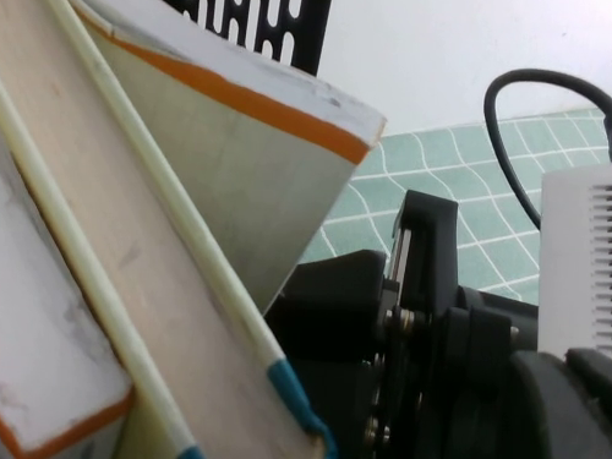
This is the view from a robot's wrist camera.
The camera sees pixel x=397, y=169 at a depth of 635mm.
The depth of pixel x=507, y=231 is 644mm.
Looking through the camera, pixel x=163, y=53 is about 151mm away.
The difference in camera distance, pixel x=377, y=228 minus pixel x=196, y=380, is 467mm.
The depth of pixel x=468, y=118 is 688mm.
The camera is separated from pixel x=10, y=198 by 123mm.
